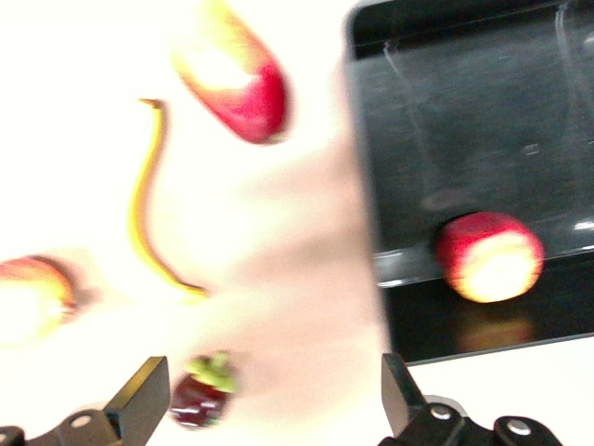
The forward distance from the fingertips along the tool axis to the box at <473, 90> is 146 mm.
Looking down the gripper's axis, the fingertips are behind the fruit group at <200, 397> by 174 mm.
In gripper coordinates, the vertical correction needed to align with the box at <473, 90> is 163 mm up.
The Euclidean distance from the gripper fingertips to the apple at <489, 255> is 199 mm.
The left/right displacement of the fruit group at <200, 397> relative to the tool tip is 86 mm left.
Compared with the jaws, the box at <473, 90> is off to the right.
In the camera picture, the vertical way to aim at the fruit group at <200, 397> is down.
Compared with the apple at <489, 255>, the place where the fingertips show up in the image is lower.
